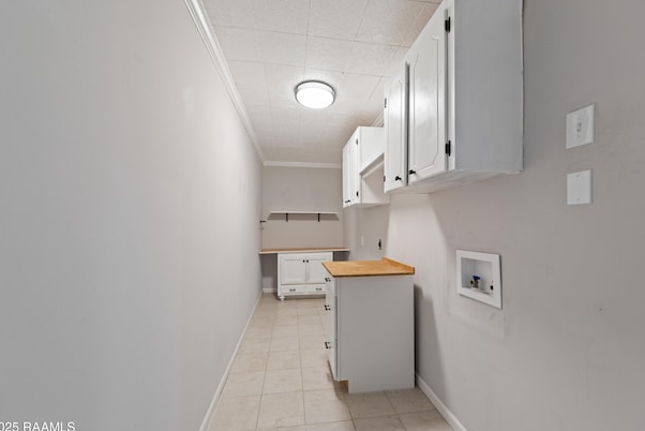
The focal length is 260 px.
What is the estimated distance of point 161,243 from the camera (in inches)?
44.2

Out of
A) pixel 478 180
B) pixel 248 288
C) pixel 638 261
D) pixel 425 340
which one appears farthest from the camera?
pixel 248 288

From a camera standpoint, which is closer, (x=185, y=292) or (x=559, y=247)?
(x=559, y=247)

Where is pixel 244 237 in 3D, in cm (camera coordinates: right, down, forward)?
(-93, 27, 314)

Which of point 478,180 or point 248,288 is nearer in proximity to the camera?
point 478,180

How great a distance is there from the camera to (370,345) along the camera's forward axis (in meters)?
1.99

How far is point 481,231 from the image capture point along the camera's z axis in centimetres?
141

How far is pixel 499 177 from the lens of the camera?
129 centimetres

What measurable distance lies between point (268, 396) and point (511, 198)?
6.68ft

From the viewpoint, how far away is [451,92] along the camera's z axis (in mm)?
1152

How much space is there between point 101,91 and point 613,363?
182cm

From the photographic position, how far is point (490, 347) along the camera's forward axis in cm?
134

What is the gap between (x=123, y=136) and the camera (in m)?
0.88

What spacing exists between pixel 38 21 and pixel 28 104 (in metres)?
0.19

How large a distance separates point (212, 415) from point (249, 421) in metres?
0.25

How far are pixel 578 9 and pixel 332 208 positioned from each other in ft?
14.3

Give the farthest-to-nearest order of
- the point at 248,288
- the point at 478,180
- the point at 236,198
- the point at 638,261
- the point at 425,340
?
the point at 248,288
the point at 236,198
the point at 425,340
the point at 478,180
the point at 638,261

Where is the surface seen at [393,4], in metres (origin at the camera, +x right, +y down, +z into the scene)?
(0.40, -1.19, 1.49)

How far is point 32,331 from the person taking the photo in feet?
1.87

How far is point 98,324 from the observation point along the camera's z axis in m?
0.75

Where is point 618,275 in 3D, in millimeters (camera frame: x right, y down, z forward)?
(953, 191, 836)

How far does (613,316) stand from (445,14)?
52.4 inches
